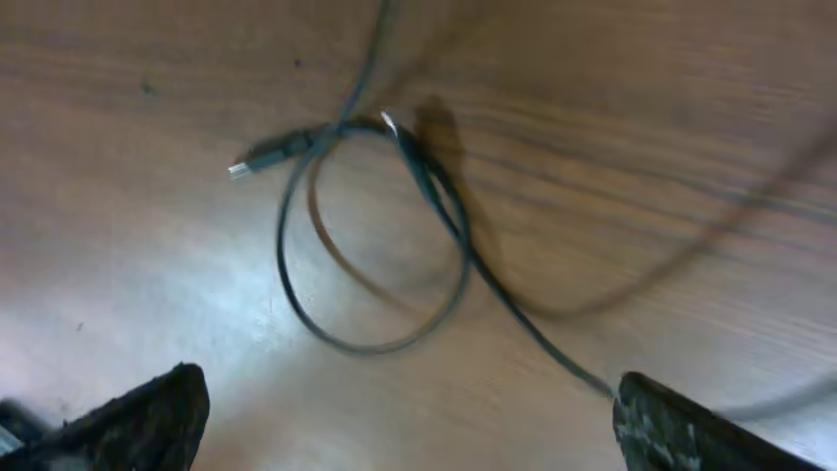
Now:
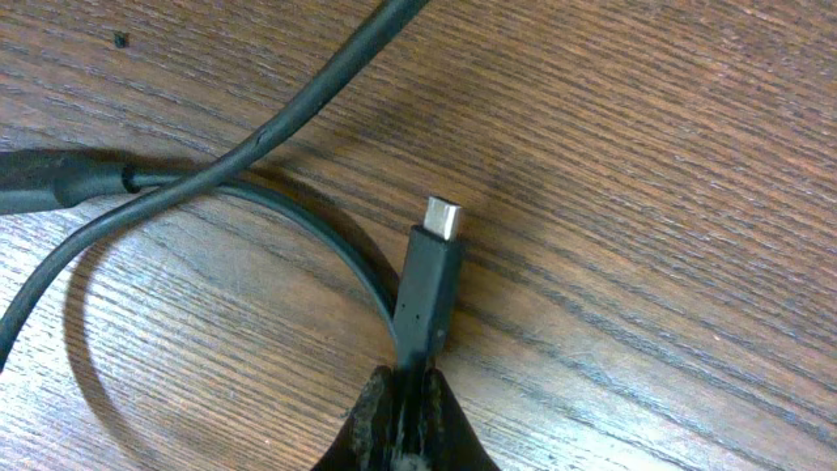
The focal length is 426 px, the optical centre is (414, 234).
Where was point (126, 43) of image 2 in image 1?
[299, 64]
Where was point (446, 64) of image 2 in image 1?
[441, 29]
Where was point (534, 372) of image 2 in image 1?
[518, 188]
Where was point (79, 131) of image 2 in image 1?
[288, 113]
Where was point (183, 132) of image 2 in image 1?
[329, 101]
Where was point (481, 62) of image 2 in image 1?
[459, 22]
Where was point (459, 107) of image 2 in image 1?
[452, 50]
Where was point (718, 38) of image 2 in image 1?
out of view
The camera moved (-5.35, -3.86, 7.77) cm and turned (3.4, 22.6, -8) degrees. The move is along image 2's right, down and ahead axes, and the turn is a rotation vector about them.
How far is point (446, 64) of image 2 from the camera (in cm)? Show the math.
In image 1: (441, 29)
Lens distortion: small
With the camera's turn undone = (441, 29) rotated by (-3.4, -22.6, 8) degrees = (298, 46)
Shift in x = 298 - 446 = -148 px
Pixels from centre = 298 - 414 = -116 px
Depth = (focal length * move right - pixels from centre * move ahead) / shift = (426 * (-5.35) - (-116) * 7.77) / (-148) = (-2279.1 - (-901.32)) / (-148) = -1377.78 / (-148) = 9.3 cm
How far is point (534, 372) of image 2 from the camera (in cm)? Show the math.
In image 1: (518, 188)
Lens distortion: small
With the camera's turn undone = (518, 188) rotated by (-3.4, -22.6, 8) degrees = (351, 217)
Shift in x = 351 - 534 = -183 px
Pixels from centre = 351 - 414 = -63 px
Depth = (focal length * move right - pixels from centre * move ahead) / shift = (426 * (-5.35) - (-63) * 7.77) / (-183) = (-2279.1 - (-489.51)) / (-183) = -1789.59 / (-183) = 9.8 cm
